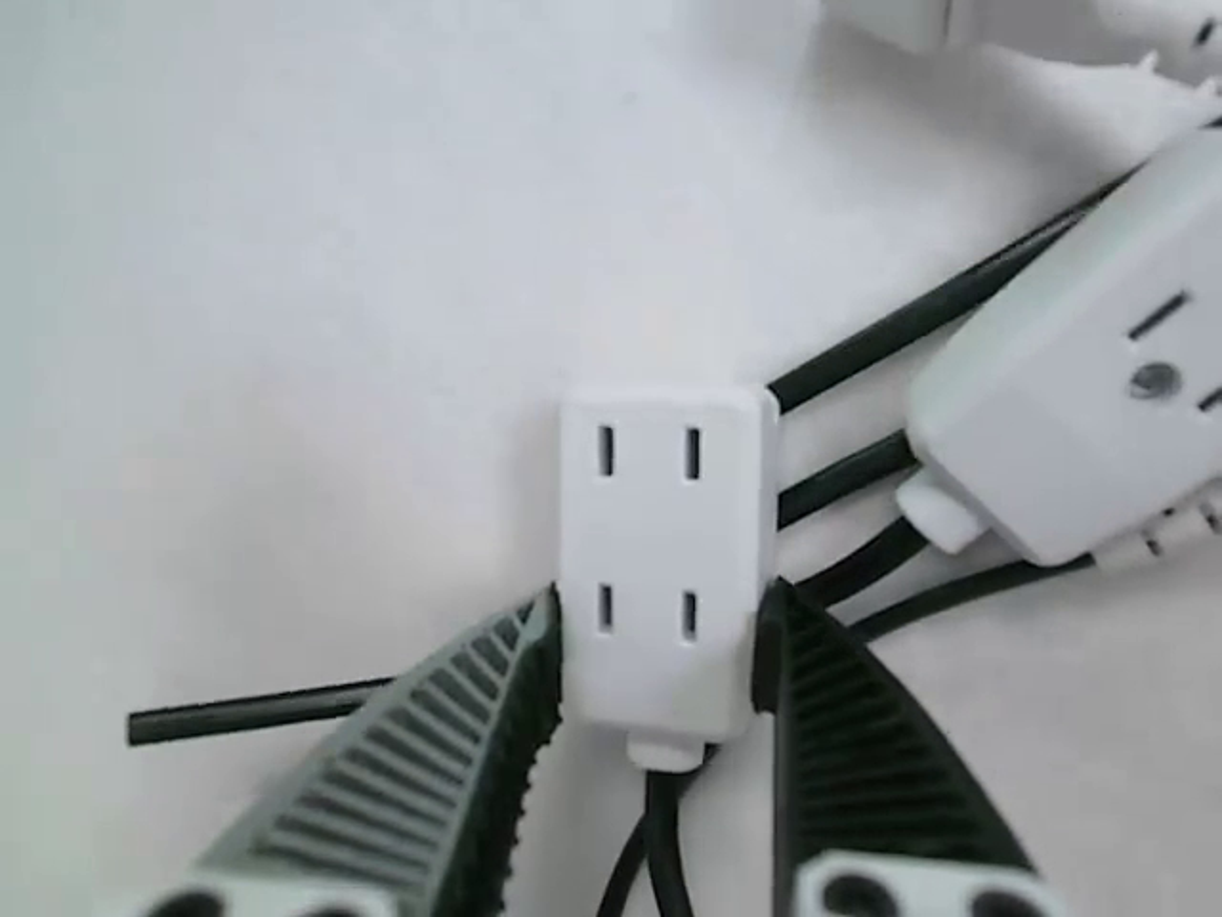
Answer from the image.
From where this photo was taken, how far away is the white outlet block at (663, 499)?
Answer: about 4.7 in
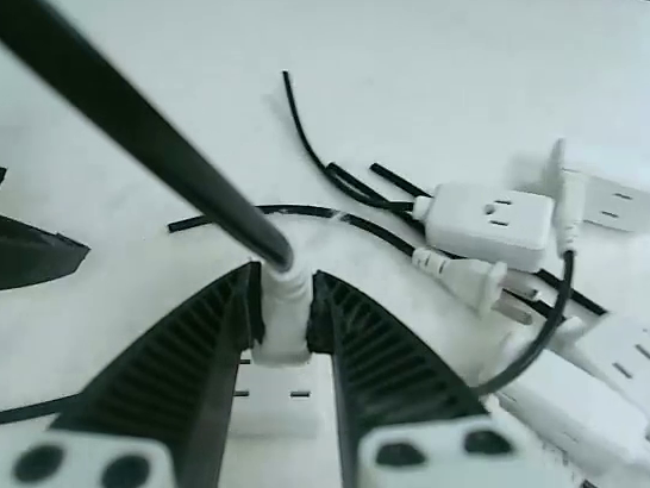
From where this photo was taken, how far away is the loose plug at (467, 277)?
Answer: about 8.8 in
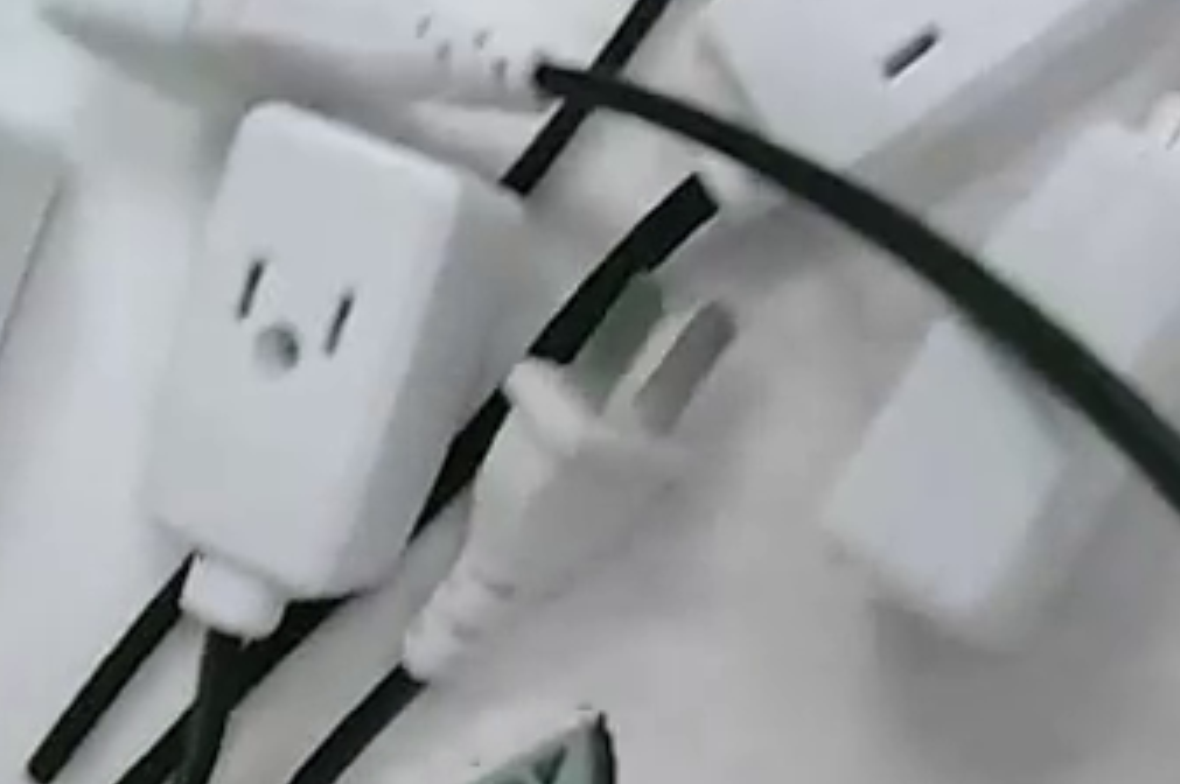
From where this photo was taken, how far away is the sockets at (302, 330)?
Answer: about 6.3 in
